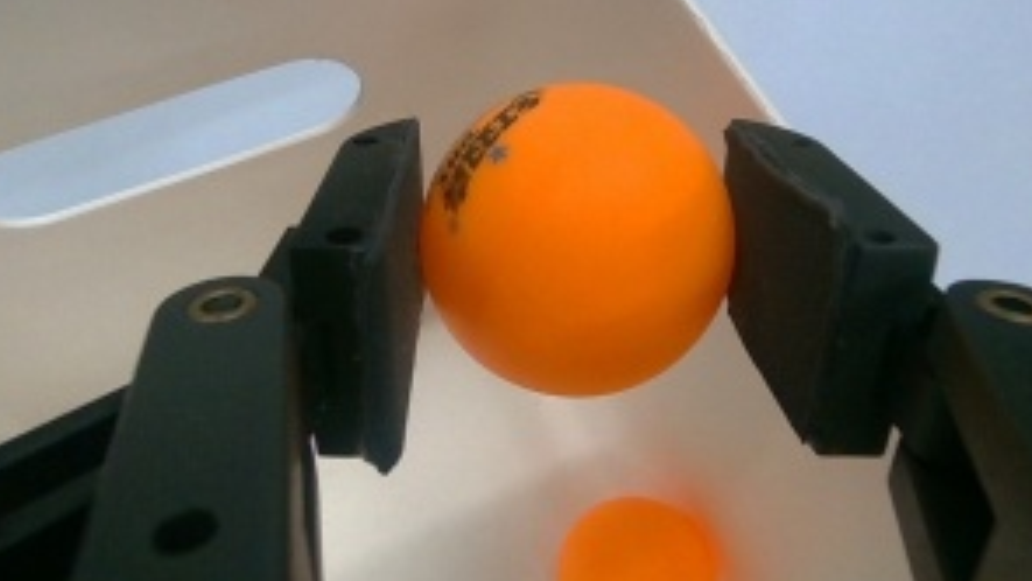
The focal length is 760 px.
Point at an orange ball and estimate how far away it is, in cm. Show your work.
Location: (578, 239)
Edge pixels: (468, 350), (688, 129)
Size in the image = √((688 - 468)² + (350 - 129)²) = 312 px
Actual size ≈ 4.4 cm
Distance = focal length · actual size / size in the image = 760 · 4.4 / 312 = 10.7 cm
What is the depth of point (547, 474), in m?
0.225
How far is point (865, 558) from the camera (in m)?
0.127
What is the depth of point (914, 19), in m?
0.308
